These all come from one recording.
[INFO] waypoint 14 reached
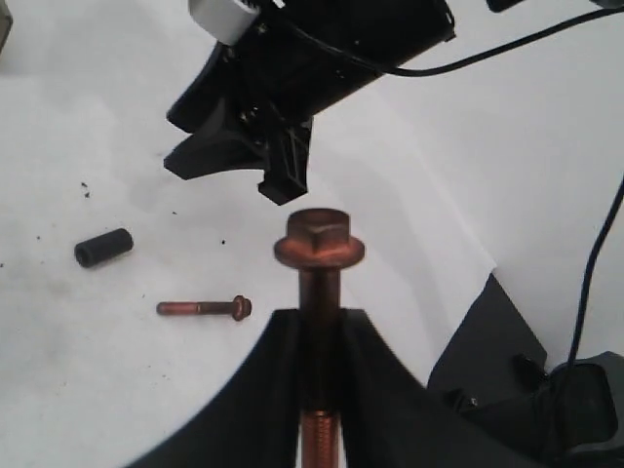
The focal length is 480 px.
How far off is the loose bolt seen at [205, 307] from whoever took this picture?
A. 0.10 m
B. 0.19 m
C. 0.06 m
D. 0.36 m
D.
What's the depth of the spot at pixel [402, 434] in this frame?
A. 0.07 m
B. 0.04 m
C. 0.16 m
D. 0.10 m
A.
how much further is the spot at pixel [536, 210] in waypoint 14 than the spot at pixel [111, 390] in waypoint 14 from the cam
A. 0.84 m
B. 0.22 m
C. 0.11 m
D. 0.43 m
D.
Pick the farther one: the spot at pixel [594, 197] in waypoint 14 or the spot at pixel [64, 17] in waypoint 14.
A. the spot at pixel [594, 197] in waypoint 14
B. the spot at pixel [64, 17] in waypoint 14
A.
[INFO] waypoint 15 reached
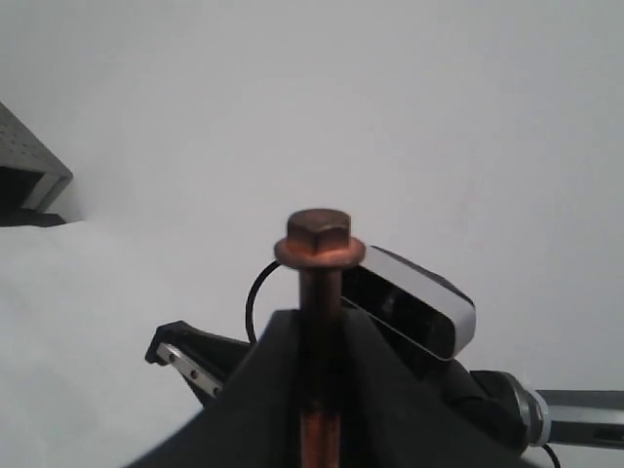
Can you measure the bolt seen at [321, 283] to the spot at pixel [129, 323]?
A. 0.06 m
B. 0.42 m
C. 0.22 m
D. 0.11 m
B.
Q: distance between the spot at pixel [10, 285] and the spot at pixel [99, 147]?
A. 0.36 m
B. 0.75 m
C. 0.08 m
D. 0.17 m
D.
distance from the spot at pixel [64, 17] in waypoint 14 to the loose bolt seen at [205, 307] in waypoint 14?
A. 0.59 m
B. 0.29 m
B.
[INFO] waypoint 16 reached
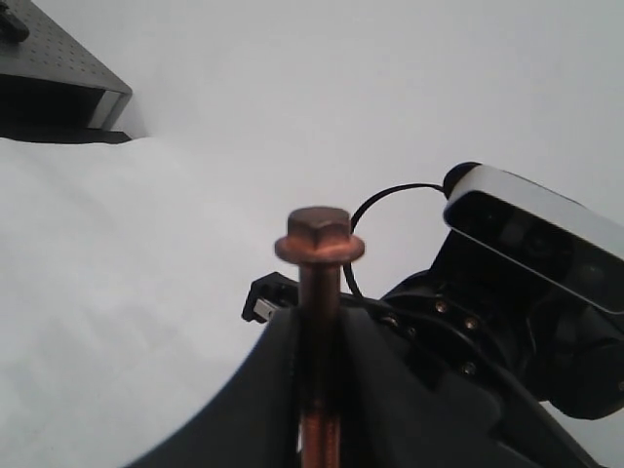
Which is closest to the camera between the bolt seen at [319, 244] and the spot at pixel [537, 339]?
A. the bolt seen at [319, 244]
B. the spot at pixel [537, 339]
A.
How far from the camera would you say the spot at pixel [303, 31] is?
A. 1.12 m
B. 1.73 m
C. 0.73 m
C.
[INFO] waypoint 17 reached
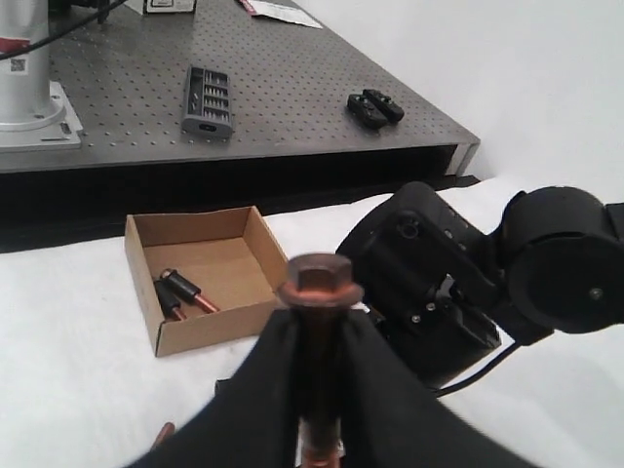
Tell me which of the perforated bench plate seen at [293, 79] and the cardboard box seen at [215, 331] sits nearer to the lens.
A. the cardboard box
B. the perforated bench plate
A.
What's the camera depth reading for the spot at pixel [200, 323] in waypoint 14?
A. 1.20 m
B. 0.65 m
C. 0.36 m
C.
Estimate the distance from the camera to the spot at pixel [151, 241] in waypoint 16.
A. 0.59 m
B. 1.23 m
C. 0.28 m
A.
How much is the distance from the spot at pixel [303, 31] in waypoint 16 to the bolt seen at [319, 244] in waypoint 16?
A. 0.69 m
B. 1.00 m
A.
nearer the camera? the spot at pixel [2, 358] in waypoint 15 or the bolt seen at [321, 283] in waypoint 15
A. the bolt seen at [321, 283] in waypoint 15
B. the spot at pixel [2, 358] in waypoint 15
A.
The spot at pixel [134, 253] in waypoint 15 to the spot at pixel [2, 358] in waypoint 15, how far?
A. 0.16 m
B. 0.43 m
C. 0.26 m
A.
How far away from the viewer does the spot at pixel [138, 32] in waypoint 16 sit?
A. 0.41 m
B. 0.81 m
B.
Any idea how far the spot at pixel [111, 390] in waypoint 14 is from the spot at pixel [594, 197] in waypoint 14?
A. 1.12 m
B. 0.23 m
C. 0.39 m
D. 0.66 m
D.
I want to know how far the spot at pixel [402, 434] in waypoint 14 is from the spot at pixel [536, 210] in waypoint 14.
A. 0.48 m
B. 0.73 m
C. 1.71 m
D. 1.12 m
B.
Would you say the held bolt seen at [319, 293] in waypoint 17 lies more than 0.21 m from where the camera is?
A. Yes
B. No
B.
